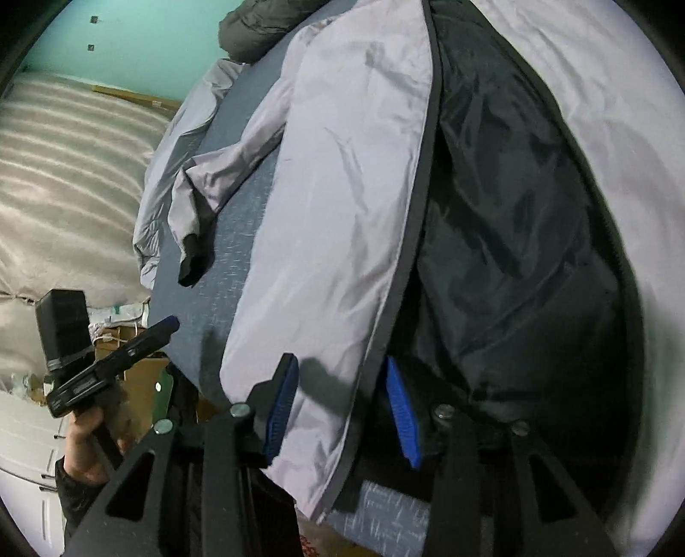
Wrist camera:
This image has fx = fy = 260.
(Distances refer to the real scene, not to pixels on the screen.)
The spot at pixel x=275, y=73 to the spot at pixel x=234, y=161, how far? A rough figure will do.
Measured in 3D, the distance from the spot at pixel x=275, y=73 to the spot at pixel x=234, y=161 is 35 cm.

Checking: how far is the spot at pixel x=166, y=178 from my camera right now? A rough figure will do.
The range from the camera to the spot at pixel x=166, y=178 is 73 cm.

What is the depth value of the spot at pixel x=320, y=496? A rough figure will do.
The distance from the camera to the spot at pixel x=320, y=496 is 11 cm.

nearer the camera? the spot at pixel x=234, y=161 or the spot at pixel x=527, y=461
Comparing how far the spot at pixel x=234, y=161 and the spot at pixel x=527, y=461 are from the camera, the nearer is the spot at pixel x=527, y=461.

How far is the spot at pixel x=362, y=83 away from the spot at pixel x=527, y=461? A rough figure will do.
The actual distance between the spot at pixel x=362, y=83 and the spot at pixel x=527, y=461 is close to 26 cm.

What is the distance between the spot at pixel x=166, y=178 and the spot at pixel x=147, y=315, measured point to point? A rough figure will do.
The real-world distance between the spot at pixel x=166, y=178 and the spot at pixel x=147, y=315 is approximately 80 cm.

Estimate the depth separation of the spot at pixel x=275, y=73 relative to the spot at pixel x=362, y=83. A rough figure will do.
Measured from the camera, the spot at pixel x=275, y=73 sits behind the spot at pixel x=362, y=83 by 26 cm.

